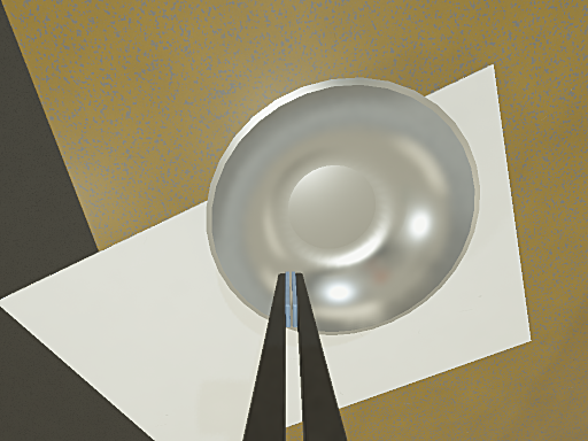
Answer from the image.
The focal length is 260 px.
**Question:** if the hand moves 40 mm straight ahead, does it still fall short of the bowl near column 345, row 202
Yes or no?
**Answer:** yes

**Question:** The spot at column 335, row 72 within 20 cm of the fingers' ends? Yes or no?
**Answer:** yes

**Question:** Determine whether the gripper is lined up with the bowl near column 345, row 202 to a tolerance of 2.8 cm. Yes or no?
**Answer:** no

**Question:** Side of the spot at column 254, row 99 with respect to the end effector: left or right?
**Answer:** left

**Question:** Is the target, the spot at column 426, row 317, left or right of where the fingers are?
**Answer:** right

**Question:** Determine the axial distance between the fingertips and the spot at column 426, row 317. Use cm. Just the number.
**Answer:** 9.6

